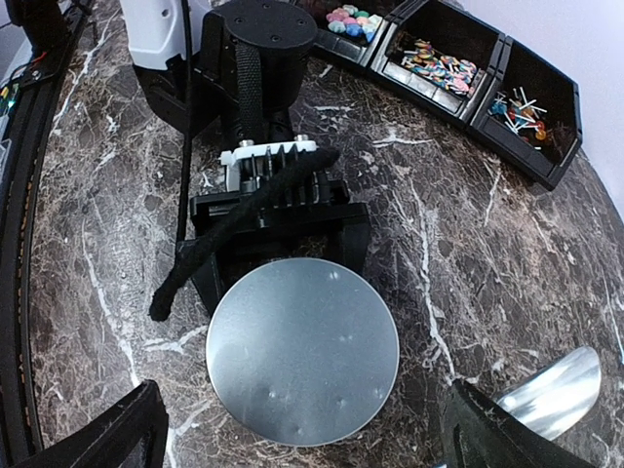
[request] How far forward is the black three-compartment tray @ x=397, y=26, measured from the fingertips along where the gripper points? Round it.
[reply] 12 in
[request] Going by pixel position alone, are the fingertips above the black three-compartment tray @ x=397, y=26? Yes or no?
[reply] no
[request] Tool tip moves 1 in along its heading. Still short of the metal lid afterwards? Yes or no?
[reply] yes
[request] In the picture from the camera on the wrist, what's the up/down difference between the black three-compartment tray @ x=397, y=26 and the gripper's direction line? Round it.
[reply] up by 6 in
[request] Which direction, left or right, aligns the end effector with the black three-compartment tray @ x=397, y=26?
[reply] right
